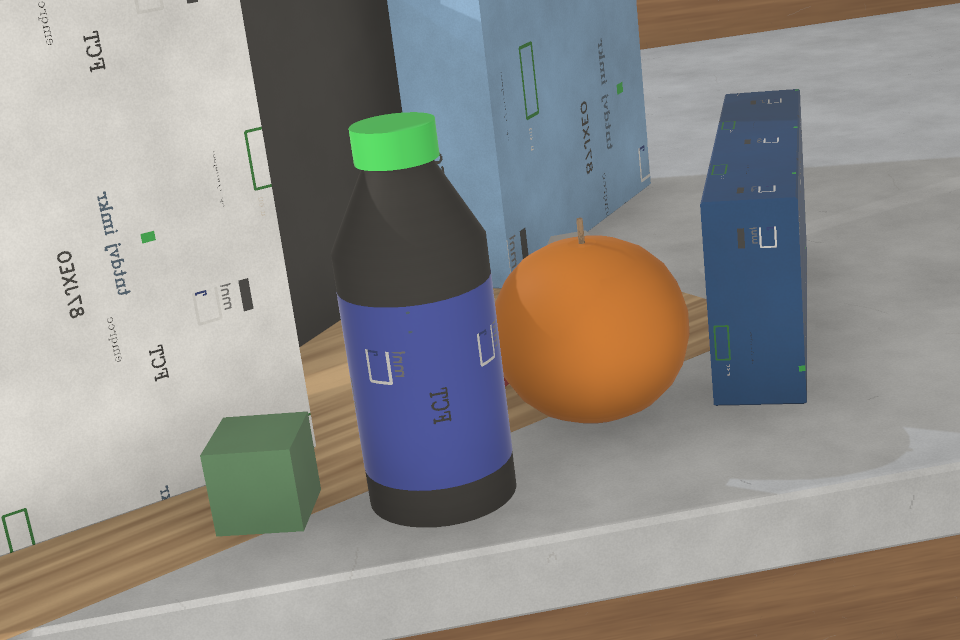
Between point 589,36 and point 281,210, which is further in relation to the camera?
point 589,36

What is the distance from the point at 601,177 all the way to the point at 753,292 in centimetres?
28.6

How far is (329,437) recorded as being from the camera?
2.031 feet

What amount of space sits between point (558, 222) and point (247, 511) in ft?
1.057

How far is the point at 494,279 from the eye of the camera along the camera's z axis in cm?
77.0

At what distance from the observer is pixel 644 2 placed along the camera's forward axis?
4.390 feet

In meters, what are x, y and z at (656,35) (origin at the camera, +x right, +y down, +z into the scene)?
(0.161, -0.260, 1.350)

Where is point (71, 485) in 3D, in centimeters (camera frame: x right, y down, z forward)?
(-15.4, 6.3, 55.9)

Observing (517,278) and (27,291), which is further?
(517,278)

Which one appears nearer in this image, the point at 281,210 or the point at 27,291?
the point at 27,291

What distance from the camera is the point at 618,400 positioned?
57.2 cm

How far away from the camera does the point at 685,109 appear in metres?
1.107

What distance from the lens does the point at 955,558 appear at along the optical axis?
1586mm

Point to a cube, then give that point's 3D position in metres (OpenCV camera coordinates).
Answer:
[261, 474], at (-0.079, 0.056, 0.536)

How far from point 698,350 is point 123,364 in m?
0.254

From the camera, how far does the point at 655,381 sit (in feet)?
1.885

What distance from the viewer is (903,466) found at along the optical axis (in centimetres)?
53.6

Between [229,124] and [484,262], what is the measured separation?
116 mm
